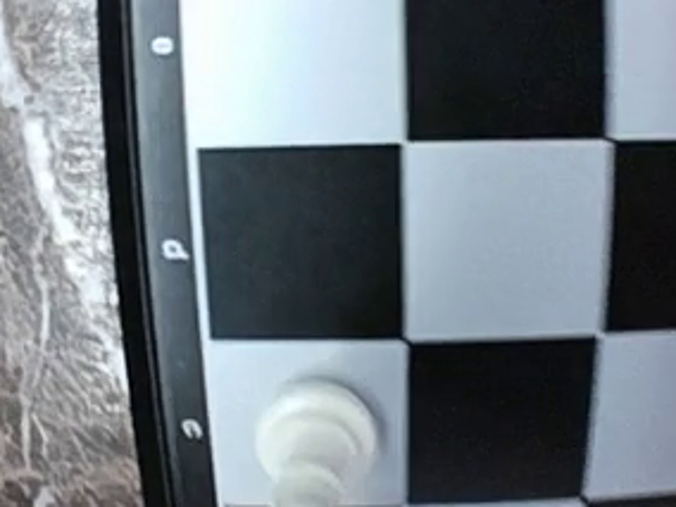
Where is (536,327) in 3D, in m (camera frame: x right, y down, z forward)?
(0.031, 0.012, 0.127)

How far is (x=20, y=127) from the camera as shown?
139 mm

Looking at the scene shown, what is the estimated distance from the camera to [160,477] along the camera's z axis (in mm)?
138

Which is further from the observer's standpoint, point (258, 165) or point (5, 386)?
point (5, 386)

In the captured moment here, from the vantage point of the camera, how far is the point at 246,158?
0.399ft

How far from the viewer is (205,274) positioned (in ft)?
0.417

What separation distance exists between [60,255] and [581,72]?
0.317 ft

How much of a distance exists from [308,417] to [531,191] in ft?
0.167

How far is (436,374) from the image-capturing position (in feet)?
0.426

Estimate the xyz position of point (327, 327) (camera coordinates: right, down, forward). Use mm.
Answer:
(-2, 12, 128)

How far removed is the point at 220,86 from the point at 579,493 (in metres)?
0.091

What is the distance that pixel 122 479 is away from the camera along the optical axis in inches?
6.21

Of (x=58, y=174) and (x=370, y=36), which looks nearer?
(x=370, y=36)

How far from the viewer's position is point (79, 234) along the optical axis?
0.144 m

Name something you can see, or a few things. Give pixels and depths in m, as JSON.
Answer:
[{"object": "board", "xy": [515, 236], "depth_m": 0.123}]

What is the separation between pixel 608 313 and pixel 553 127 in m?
0.031

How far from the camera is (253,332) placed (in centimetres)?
12.9
